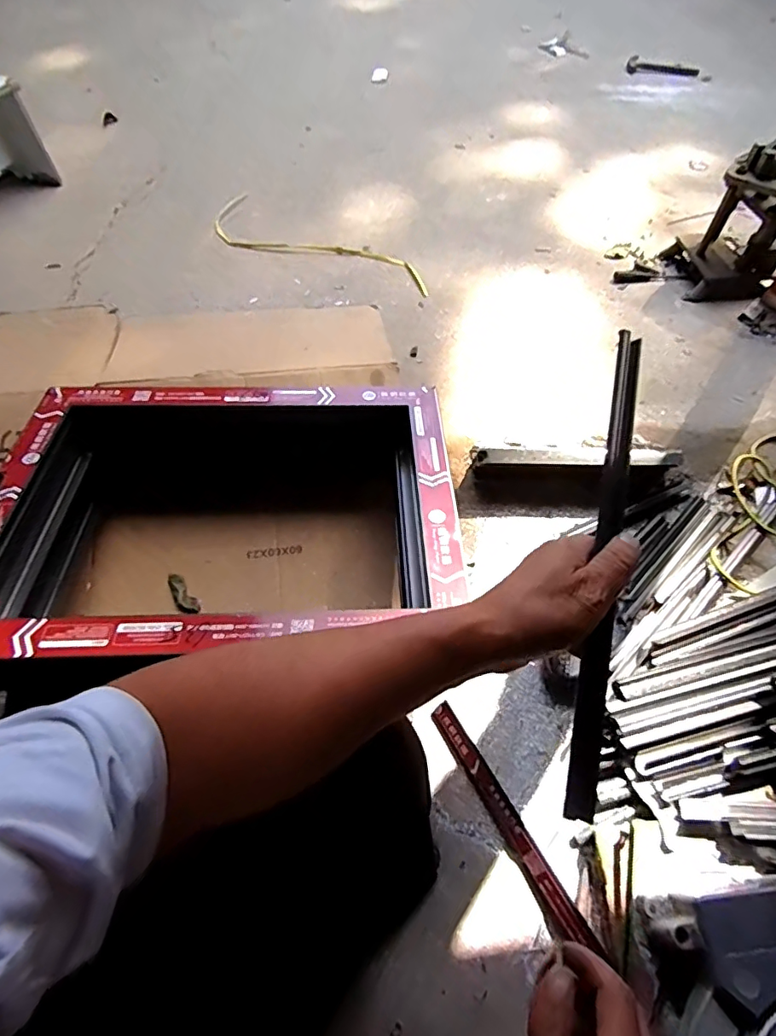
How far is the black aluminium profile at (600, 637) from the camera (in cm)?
39.6
